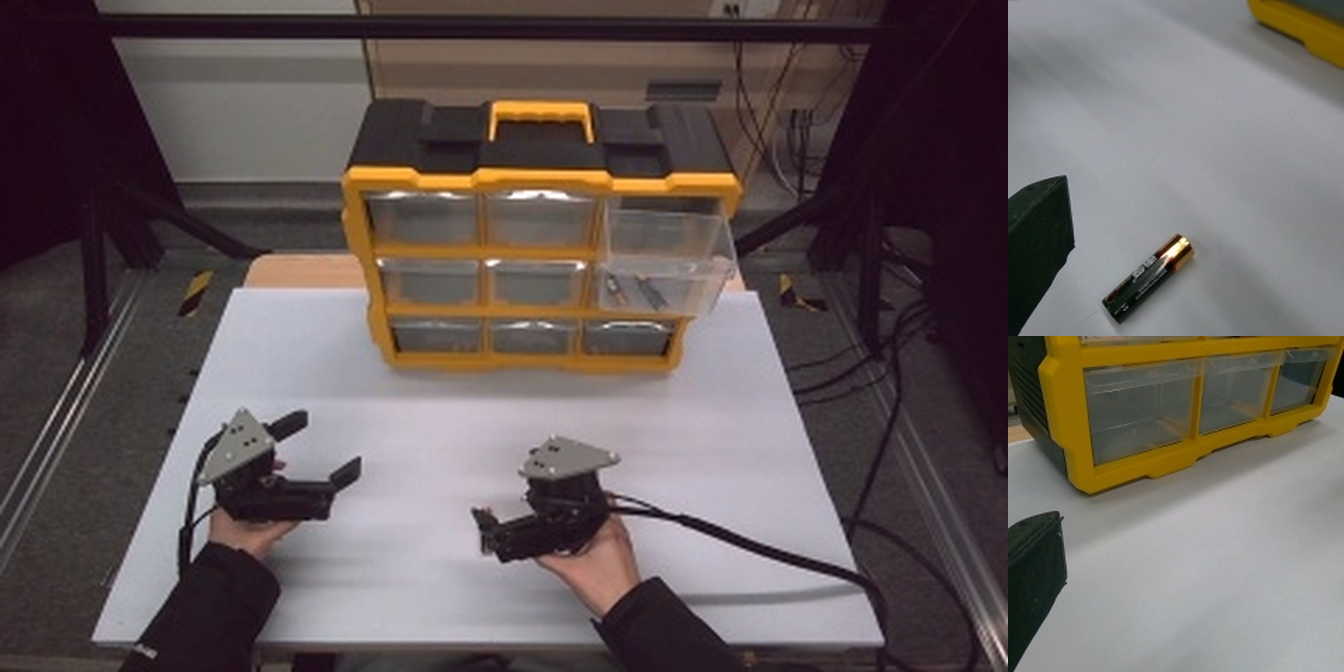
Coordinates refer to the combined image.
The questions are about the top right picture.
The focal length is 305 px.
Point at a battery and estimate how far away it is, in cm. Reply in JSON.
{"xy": [1148, 277], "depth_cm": 14.3}
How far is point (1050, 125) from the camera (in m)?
0.228
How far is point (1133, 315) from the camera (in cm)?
14.4
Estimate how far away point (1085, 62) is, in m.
0.278
